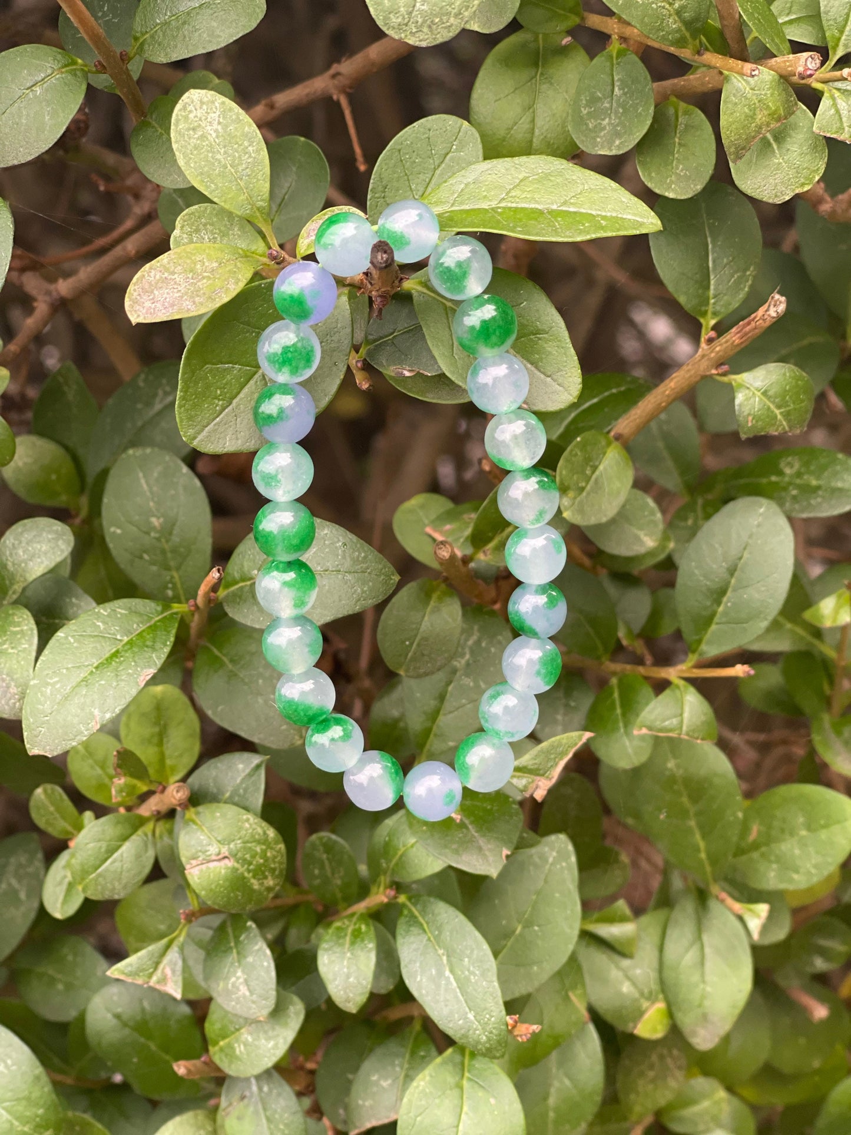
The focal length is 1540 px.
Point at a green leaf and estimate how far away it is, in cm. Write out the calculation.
Location: (539, 201)
Opposite edges: (426, 194), (655, 217)
Size in pixels = √((655 − 426)² + (217 − 194)²) = 230 px
True size ≈ 2.9 cm
Distance from the camera = focal length × true size ÷ size in pixels = 1540 × 2.9 ÷ 230 = 19.4 cm
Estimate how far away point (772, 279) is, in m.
0.268
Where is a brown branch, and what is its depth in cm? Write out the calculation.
Location: (698, 369)
Opposite edges: (614, 437), (784, 298)
Size in pixels = √((784 − 614)² + (437 − 298)²) = 220 px
True size ≈ 3.2 cm
Distance from the camera = focal length × true size ÷ size in pixels = 1540 × 3.2 ÷ 220 = 22.4 cm
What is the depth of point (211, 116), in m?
0.200
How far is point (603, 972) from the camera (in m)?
0.252
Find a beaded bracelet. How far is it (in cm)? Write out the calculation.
Location: (298, 523)
Opposite edges: (385, 210), (426, 819)
Size in pixels = √((426 − 385)² + (819 − 210)²) = 610 px
True size ≈ 8.4 cm
Distance from the camera = focal length × true size ÷ size in pixels = 1540 × 8.4 ÷ 610 = 21.2 cm
